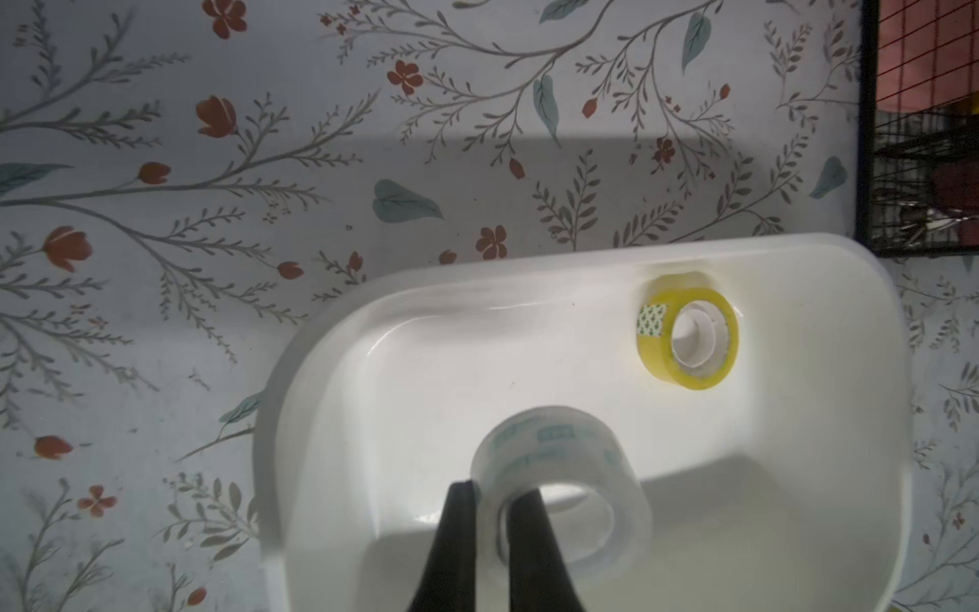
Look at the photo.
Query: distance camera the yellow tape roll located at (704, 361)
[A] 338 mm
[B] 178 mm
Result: B
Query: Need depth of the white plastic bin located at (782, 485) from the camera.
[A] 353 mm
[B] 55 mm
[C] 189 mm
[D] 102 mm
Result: C
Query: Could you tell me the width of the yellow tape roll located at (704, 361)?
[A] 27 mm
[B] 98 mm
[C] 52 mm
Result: C
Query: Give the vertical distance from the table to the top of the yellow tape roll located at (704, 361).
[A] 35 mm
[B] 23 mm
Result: B
